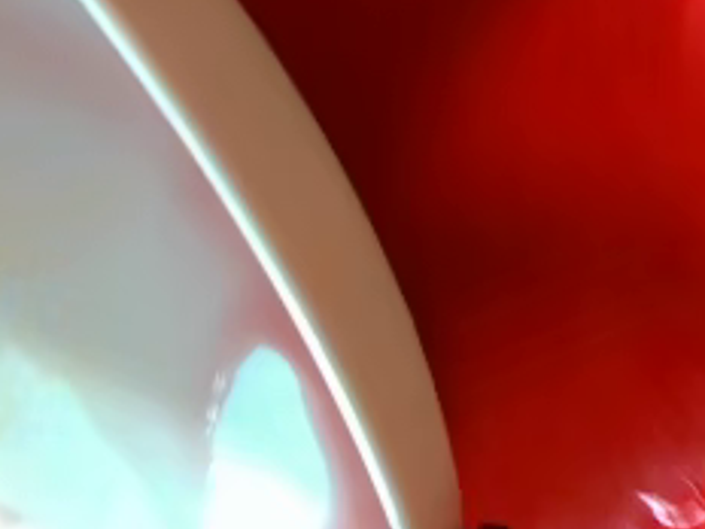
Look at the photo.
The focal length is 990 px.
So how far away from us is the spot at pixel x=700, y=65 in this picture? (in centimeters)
8.1 centimeters

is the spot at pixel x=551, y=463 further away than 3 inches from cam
yes

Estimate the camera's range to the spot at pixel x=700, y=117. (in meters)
0.083 meters

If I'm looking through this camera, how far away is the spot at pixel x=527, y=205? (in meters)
0.095 meters

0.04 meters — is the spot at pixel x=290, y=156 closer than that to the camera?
no

